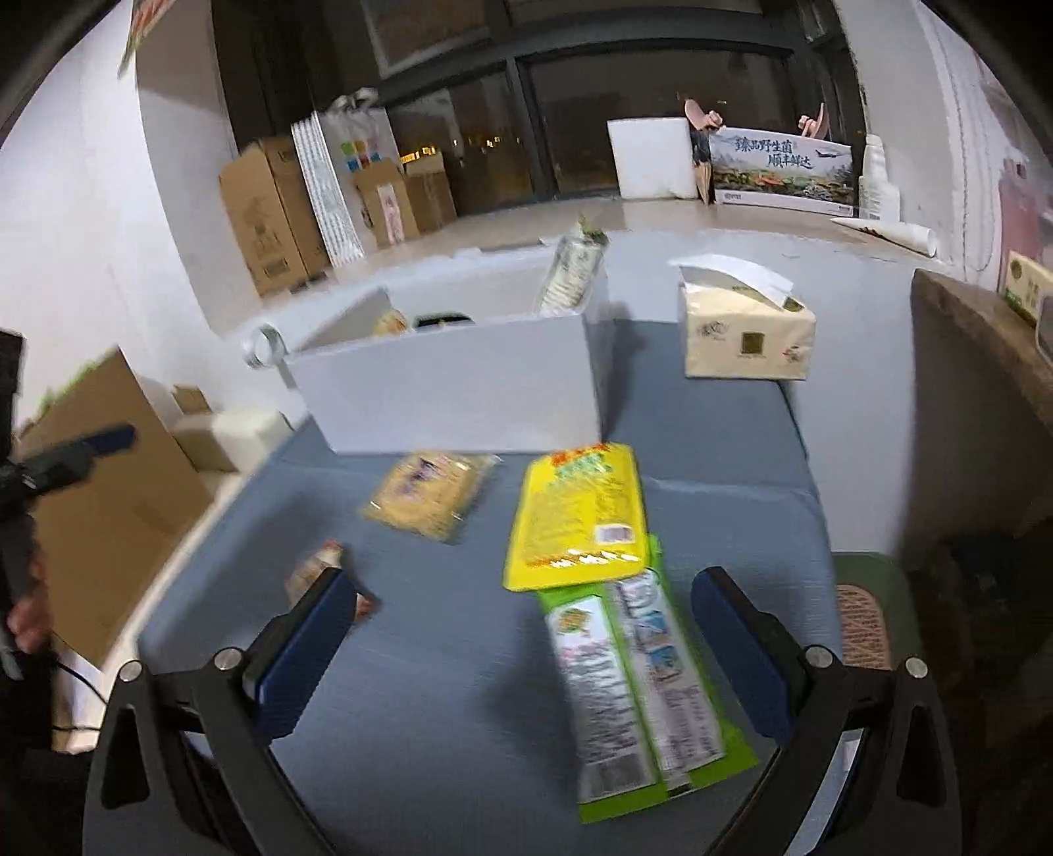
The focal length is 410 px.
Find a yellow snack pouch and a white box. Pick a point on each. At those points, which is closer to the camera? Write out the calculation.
Yellow snack pouch: pixel (579, 527), depth: about 24.2 cm
White box: pixel (510, 382), depth: about 29.4 cm
Comparison: 24.2 < 29.4
Closer to the camera: yellow snack pouch
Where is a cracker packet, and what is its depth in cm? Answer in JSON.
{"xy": [429, 492], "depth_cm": 29.8}
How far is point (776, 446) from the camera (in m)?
0.28
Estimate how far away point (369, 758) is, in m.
0.16
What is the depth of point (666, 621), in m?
0.18
